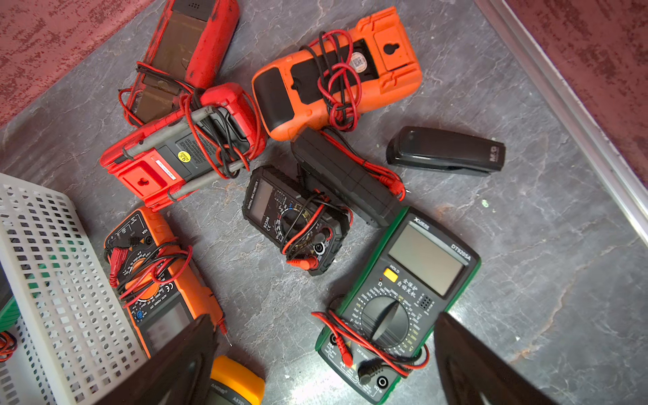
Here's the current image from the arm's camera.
What is the distance between the camera and the black stapler at (445, 150) in centimeters?

about 21.0 cm

How far is point (251, 113) from where the picture was taken in centimeters?

about 24.5 cm

how far the black stapler at (445, 150) from point (298, 208)
I need it in centimeters.

about 14.7 cm

